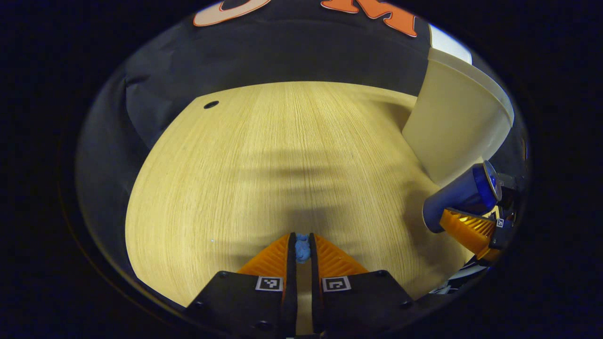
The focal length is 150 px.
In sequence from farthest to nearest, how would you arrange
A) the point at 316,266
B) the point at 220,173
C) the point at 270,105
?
the point at 270,105 > the point at 220,173 > the point at 316,266

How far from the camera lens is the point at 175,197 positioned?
0.186 meters

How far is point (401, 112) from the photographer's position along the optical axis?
13.41 inches

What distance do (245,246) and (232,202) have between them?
0.070 m

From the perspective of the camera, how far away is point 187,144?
256 mm

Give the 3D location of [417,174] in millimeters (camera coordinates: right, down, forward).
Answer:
(213, 6, 217)

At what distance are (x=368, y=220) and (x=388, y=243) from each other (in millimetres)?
49

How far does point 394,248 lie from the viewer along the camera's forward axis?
5.87 inches

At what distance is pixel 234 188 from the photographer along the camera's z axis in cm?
20.1

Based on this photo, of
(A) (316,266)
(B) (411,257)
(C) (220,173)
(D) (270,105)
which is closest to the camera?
(A) (316,266)

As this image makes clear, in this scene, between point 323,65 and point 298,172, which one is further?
point 323,65

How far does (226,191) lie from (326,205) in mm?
142

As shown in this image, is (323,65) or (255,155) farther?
(323,65)

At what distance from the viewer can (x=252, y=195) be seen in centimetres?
19.5

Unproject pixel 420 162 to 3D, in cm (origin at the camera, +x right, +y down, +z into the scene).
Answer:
(24.0, -2.2, 23.3)

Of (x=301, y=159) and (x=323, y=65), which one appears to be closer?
(x=301, y=159)

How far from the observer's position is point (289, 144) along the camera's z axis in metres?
0.250

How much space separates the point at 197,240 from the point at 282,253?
0.144 m

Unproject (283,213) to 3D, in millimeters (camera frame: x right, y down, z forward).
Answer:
(-21, 60, 183)

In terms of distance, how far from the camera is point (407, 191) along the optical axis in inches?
7.80

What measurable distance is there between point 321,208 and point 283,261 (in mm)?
108

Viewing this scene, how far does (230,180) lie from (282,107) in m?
0.224

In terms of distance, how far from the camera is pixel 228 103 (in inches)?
13.65
